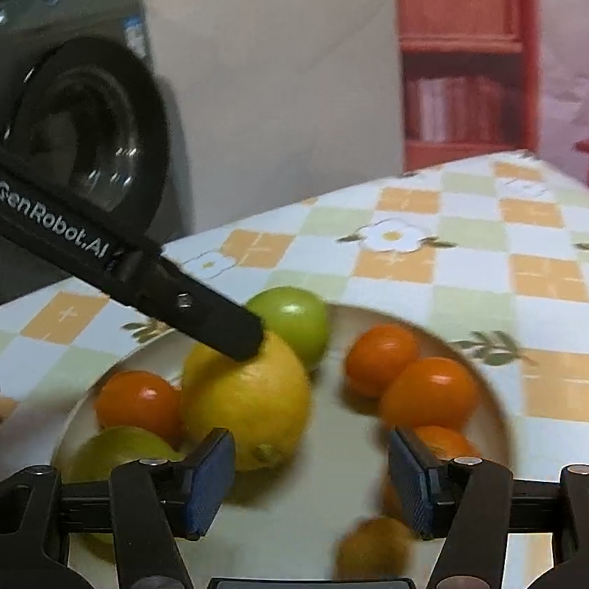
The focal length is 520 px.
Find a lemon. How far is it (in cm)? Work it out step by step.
Position in the image: (259, 399)
Edge pixels: (182, 415), (310, 392)
Apparent size = sqrt((310 - 182)**2 + (415 - 392)**2) = 130 px
True size ~ 5.1 cm
Depth = focal length * true size / apparent size = 520 * 5.1 / 130 = 20.4 cm
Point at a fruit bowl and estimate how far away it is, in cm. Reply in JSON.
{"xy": [283, 521], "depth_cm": 20.0}
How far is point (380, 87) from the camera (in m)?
1.018
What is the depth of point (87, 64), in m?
0.898
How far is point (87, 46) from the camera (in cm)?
87.1
